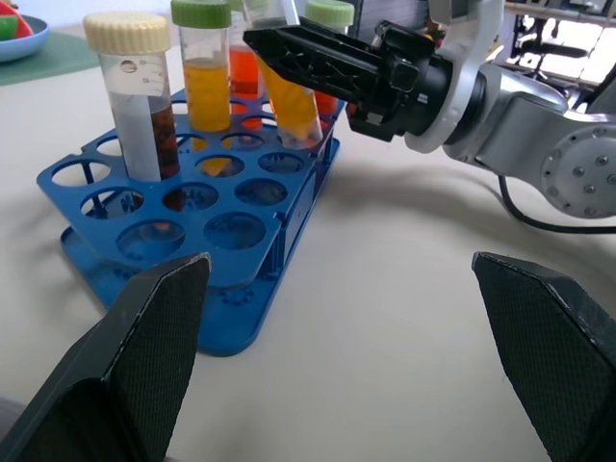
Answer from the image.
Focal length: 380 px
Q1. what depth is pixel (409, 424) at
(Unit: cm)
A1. 16.0 cm

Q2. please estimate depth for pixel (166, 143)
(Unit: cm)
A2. 20.4 cm

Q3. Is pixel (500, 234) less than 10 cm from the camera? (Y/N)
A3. N

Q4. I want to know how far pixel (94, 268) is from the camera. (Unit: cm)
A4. 20.3 cm

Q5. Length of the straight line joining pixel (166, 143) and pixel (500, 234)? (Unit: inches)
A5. 9.1 in

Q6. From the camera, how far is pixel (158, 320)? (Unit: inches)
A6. 2.8 in

